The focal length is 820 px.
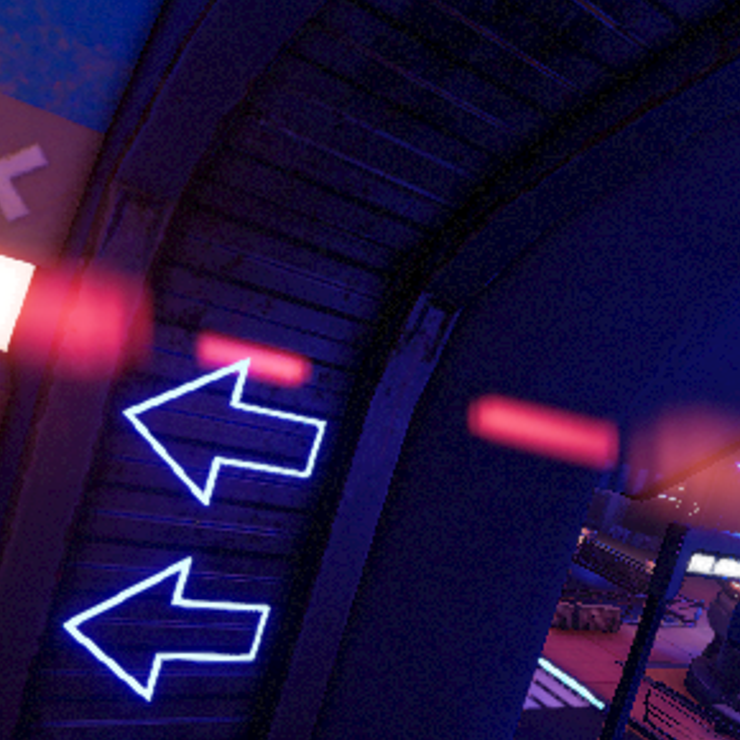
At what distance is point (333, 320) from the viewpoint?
5.59 metres

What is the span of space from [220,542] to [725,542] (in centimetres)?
814

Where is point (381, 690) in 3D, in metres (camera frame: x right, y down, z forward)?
(0.10, 2.66, 6.68)

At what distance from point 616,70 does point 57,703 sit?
5030 millimetres

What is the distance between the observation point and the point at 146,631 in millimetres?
5400

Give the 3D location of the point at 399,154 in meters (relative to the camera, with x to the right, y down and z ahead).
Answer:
(0.18, -1.27, 4.88)

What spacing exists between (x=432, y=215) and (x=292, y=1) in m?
2.00

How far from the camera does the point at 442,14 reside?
13.1 ft

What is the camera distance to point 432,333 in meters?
5.68

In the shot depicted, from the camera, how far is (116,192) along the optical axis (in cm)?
434

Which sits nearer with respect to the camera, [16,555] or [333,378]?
[16,555]

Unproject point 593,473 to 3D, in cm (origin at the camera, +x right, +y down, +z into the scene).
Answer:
(207, 97, 751)

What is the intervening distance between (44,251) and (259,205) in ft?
4.18

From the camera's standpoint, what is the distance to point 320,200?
5048 mm

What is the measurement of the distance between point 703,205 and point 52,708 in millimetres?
5622

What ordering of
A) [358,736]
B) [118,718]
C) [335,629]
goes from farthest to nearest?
[358,736]
[335,629]
[118,718]

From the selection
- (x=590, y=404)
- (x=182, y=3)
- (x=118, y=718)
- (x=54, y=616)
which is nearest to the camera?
(x=182, y=3)

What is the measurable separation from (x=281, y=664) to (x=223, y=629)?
1.68 feet

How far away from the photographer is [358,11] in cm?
396

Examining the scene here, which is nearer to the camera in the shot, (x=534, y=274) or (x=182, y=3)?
(x=182, y=3)

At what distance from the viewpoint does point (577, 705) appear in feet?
77.2

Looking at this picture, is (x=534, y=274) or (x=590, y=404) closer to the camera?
(x=534, y=274)

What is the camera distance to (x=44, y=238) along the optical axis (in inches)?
187
